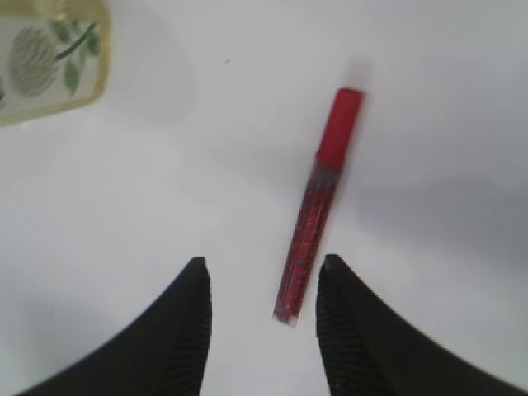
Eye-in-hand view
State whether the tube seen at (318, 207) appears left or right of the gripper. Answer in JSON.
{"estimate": "right"}
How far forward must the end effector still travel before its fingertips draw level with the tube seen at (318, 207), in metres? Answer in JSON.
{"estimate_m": 0.067}
